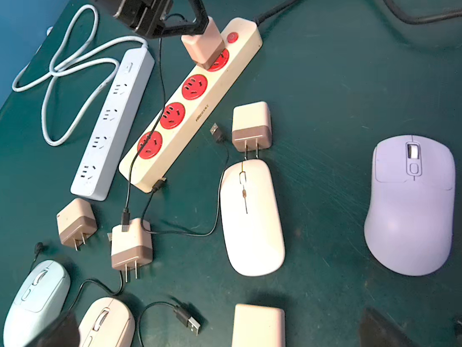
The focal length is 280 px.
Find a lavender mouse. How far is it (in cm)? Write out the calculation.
Position in the image: (414, 203)
Edge pixels: (403, 274), (420, 136)
Size in the image = √((420 − 403)² + (274 − 136)²) = 139 px
True size ≈ 11.3 cm
Depth = focal length × true size / size in the image = 280 × 11.3 / 139 = 22.8 cm
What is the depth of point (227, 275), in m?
0.290
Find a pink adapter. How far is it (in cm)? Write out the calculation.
Position in the image: (203, 46)
Edge pixels: (190, 55), (220, 34)
Size in the image = √((220 − 190)² + (55 − 34)²) = 37 px
True size ≈ 4.4 cm
Depth = focal length × true size / size in the image = 280 × 4.4 / 37 = 33.3 cm
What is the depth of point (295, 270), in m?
0.267
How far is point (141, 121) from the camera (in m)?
0.431
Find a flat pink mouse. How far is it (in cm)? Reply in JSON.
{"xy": [251, 218], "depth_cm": 27.8}
